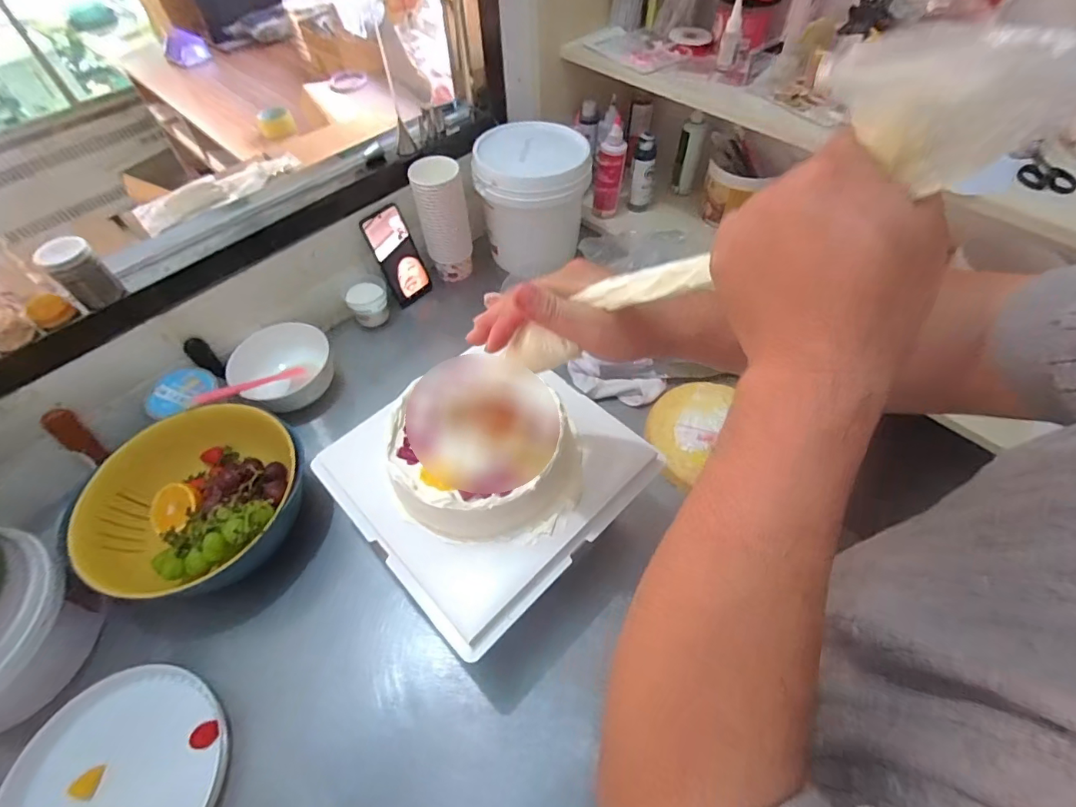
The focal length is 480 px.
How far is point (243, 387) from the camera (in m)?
0.718
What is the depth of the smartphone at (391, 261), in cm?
86.3
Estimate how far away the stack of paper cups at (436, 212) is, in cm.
87.2
